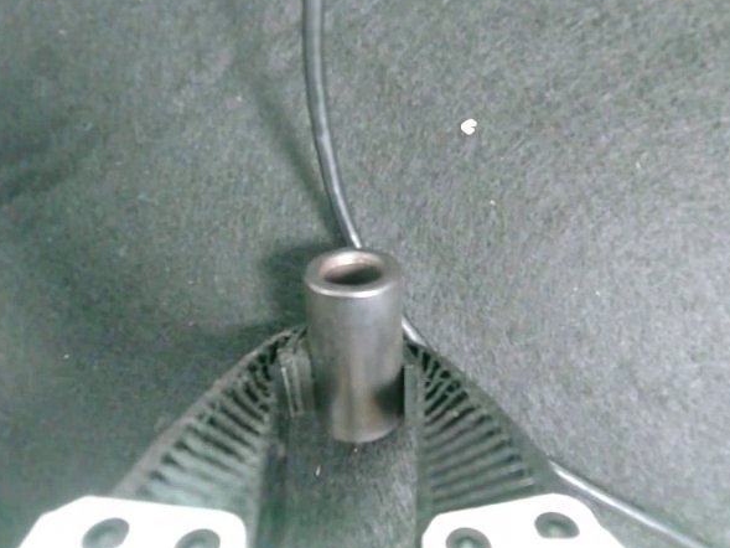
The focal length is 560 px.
which is deeper point (x=91, y=491) or the dark metal sleeve at (x=353, y=342)
point (x=91, y=491)

distance from camera to point (x=445, y=393)? [mm] Leave out the unit.
106

What depth does the camera see point (x=450, y=480) at? [mm] Leave out the unit.
86

Point (x=426, y=298) is how far from the camera? [mm] Leave out the unit.
130

I'm wondering how far point (x=716, y=321) is from the dark metal sleeve at (x=353, y=342). [mm] Leave out the unit.
83

If I'm looking through this camera, how far away is point (x=303, y=70)? [mm] Leave out the unit.
131

